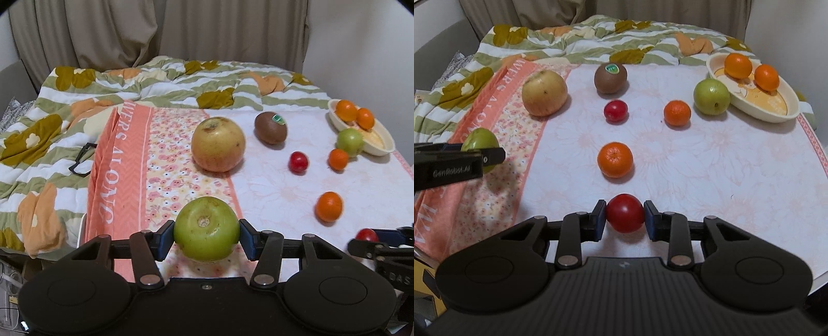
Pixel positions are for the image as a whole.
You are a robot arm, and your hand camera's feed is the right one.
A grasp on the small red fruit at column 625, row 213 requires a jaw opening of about 27 mm.
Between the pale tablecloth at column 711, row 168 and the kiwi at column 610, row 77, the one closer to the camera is the pale tablecloth.
